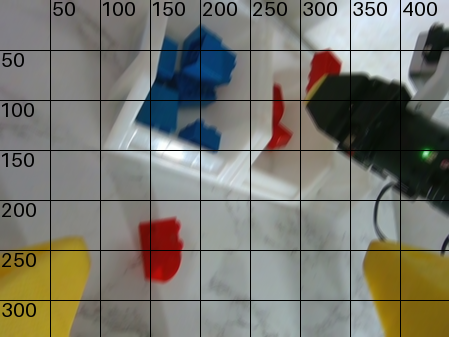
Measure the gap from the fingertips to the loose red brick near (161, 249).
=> 134 millimetres.
